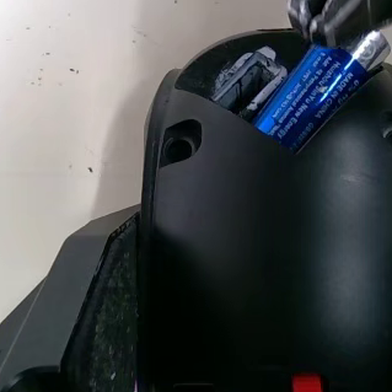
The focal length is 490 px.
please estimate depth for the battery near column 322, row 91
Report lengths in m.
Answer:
0.09 meters
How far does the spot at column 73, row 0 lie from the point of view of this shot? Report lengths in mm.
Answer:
135 millimeters
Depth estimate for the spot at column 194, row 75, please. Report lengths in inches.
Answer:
4 inches
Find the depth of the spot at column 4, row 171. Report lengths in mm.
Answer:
121 millimeters
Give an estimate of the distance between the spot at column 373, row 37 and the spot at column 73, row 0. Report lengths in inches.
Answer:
3 inches
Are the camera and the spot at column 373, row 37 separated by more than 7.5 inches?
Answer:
No
